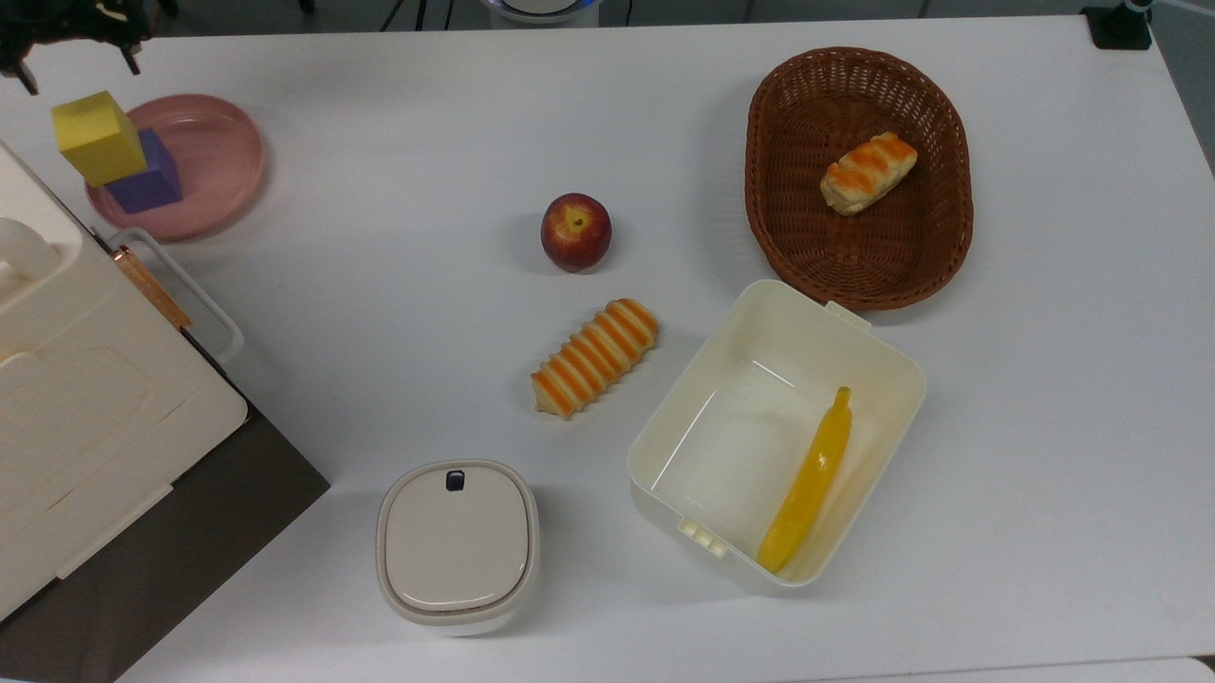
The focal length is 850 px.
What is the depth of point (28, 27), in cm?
73.4
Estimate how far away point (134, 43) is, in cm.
80.5
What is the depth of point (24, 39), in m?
0.744
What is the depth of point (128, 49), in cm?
80.6
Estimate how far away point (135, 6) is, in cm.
77.3
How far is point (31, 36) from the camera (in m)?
0.741
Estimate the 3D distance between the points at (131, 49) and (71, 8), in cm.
7.2
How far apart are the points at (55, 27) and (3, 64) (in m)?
0.064
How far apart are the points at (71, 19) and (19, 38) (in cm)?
4.7
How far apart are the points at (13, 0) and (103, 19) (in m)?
0.097
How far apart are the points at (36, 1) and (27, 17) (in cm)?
2.0
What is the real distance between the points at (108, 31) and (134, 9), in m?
0.035
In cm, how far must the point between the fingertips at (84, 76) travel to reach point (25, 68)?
4.8
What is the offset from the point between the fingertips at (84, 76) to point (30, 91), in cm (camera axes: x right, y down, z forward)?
-3.8, 2.1, -2.2
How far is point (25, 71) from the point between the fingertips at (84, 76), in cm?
4.9
